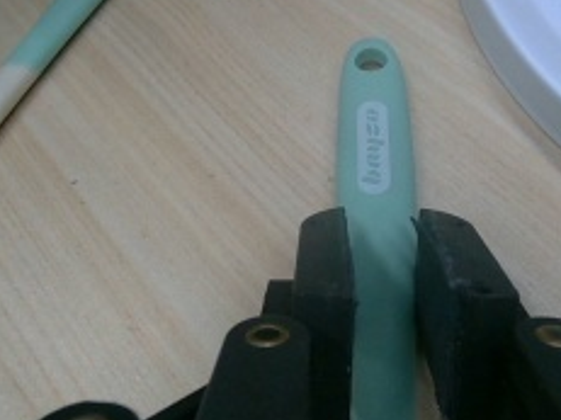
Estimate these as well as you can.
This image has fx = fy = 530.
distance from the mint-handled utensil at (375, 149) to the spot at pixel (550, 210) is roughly 4.6cm
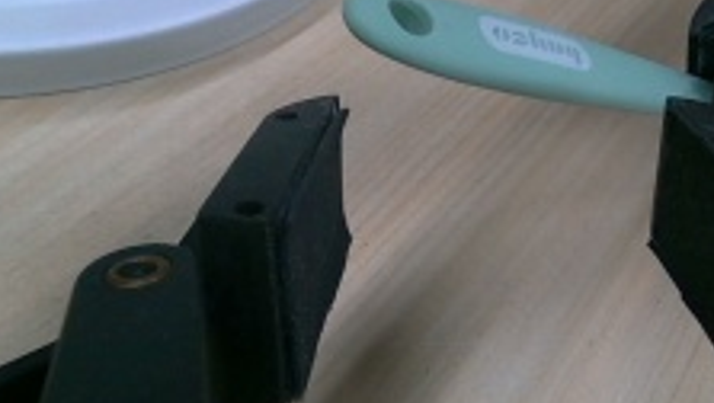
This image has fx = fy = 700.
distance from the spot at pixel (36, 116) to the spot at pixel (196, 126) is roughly 2.8cm
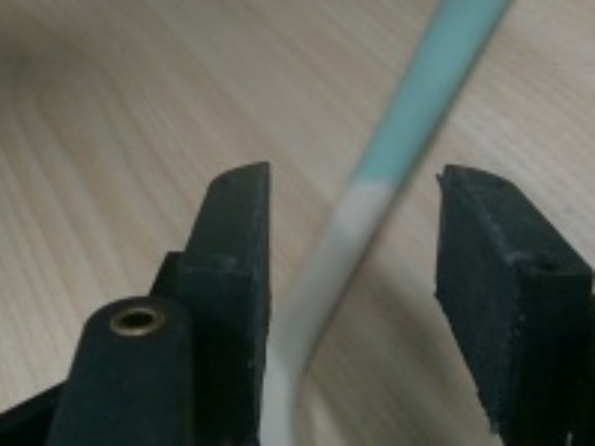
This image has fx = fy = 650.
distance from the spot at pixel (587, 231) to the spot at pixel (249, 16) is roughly 9.7cm
